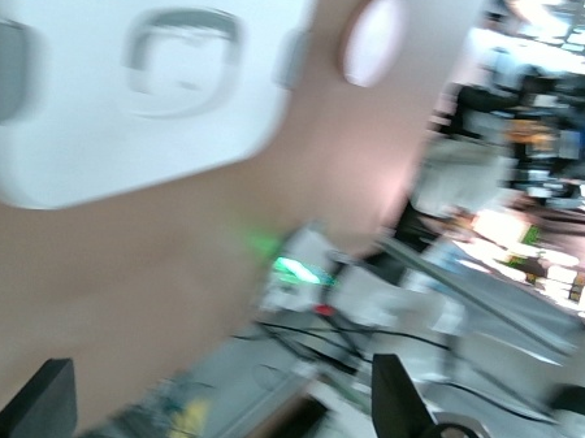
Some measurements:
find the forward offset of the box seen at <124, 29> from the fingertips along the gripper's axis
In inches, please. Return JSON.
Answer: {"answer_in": 8.6}
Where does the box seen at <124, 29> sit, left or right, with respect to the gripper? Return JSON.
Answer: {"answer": "left"}
